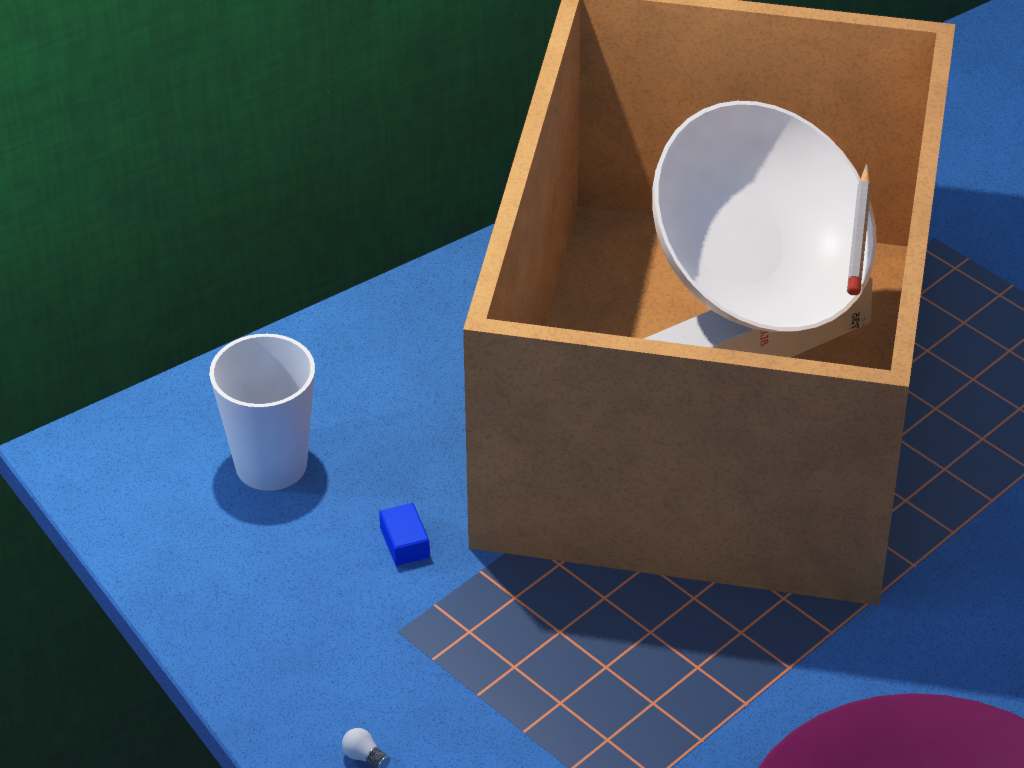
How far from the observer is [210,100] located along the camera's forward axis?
7.204 ft

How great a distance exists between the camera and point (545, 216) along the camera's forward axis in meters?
2.10

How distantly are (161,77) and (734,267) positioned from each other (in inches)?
18.65

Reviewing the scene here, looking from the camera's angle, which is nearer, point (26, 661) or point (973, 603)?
point (973, 603)

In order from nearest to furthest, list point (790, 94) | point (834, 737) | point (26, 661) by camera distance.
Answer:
point (834, 737)
point (790, 94)
point (26, 661)

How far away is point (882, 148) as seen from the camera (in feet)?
7.15

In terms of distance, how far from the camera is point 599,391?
1.88 metres

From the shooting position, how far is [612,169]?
224.9cm

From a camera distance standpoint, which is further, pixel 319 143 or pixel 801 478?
pixel 319 143

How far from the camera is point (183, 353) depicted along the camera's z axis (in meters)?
2.35

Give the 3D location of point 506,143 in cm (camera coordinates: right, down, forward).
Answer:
(-0.5, -21.2, 243.1)

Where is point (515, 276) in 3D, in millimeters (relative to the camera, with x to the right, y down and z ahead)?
(3, -77, 1981)

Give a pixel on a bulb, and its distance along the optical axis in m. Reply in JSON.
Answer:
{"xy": [364, 748], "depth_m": 1.864}

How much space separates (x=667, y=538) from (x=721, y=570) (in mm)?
48

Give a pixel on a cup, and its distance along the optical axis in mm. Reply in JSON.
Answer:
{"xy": [265, 407], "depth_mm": 1982}

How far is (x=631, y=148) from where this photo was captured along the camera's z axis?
7.315ft

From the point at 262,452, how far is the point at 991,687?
1.806 feet

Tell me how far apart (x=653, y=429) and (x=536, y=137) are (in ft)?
0.82

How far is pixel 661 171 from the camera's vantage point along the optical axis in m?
2.02
